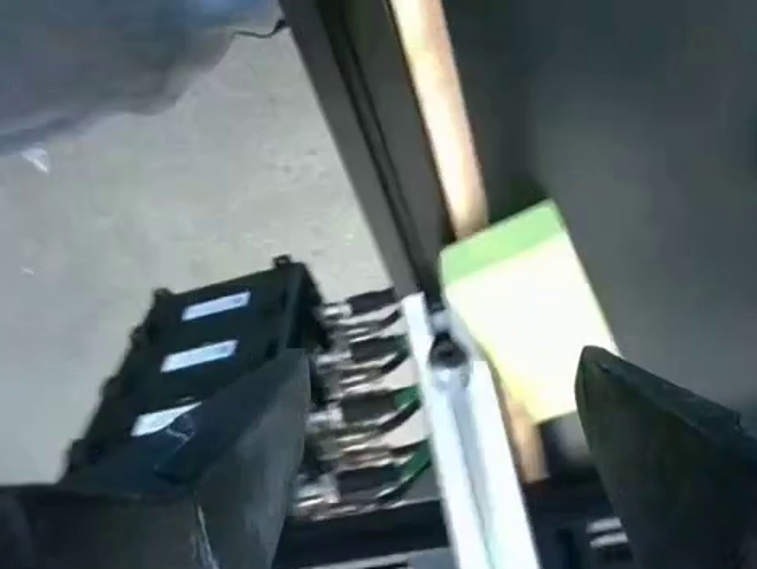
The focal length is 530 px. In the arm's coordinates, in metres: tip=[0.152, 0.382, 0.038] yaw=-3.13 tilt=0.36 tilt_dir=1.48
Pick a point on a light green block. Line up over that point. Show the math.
Light green block: at (524, 323)
Spot straight below the gripper: (456, 315)
Offset right in the image ≈ 0.017 m
Offset up in the image ≈ -0.002 m
Image right, in the arm's axes = (cos(yaw), sin(yaw)) = (cos(-3.13), sin(-3.13)) = (-1.000, -0.012)
Image up, in the arm's axes = (-sin(yaw), cos(yaw)) = (0.012, -1.000)
Move = offset right · image right + offset up · image up = 0.017 · (-1.000, -0.012) + (-0.002) · (0.012, -1.000) = (-0.017, 0.002) m
New position = tip + move = (0.152, 0.382) + (-0.017, 0.002) = (0.135, 0.384) m
Length of the move = √((-0.017)² + 0.002²) = 0.017 m
Lined up already (within 0.02 m)? 0.017 < 0.02, so yes
